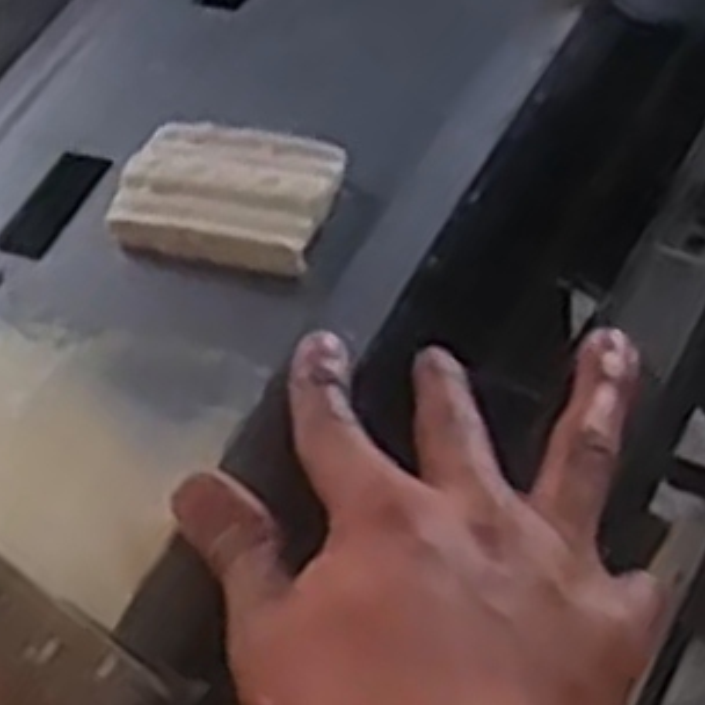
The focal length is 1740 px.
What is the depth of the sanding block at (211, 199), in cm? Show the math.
Endpoints: (120, 174), (330, 211)
Real size ≈ 6.9 cm
Size in the image = √((330 − 120)² + (211 − 174)²) = 213 px
Depth = focal length × real size / size in the image = 1740 × 6.9 / 213 = 56.4 cm
